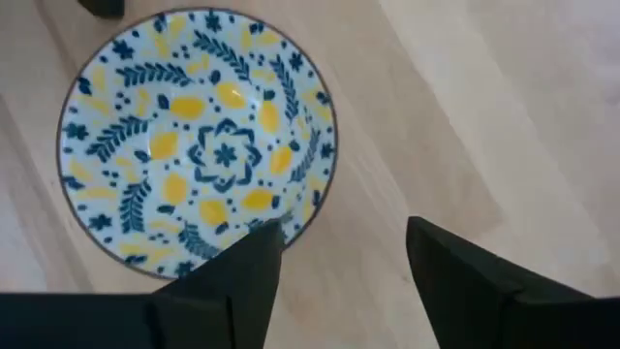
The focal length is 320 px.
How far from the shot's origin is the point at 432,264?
85 mm

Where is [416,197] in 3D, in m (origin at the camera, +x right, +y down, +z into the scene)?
(0.064, 0.013, 0.191)

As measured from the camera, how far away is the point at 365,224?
0.623 feet

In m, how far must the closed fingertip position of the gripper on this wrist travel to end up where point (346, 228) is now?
0.083

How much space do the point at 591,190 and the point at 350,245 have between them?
15.3 centimetres

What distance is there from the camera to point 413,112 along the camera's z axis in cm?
19.5

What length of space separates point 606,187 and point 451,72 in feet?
0.390

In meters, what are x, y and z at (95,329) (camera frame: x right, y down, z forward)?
(-0.025, 0.017, 0.035)

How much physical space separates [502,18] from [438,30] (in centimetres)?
4.3

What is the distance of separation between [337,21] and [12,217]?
0.792 feet

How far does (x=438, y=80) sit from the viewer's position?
19.6 cm

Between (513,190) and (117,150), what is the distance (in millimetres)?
226

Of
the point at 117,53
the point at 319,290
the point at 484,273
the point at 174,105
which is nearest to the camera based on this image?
the point at 484,273

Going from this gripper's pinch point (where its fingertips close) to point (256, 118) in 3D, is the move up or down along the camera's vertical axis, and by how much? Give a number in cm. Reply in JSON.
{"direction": "up", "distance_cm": 5.0}

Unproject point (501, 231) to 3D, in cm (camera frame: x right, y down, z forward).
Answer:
(11.6, 3.4, 18.8)

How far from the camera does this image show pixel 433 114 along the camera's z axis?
195 mm

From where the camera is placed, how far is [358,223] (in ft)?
0.624

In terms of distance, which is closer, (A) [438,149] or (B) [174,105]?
(B) [174,105]

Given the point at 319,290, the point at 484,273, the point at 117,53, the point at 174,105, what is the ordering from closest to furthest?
the point at 484,273 → the point at 117,53 → the point at 174,105 → the point at 319,290

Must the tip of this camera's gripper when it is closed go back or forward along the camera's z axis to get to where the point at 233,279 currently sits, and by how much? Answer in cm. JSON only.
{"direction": "back", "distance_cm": 4.7}

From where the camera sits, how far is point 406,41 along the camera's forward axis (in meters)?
0.199

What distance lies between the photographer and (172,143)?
0.555 ft

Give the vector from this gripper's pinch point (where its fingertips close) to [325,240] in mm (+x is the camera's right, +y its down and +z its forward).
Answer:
(-2, 21, 80)

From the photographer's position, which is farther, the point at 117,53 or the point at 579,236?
the point at 579,236

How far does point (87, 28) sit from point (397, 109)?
209 mm

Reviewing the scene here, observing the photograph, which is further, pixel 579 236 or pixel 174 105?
pixel 579 236

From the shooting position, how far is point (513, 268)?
68 mm
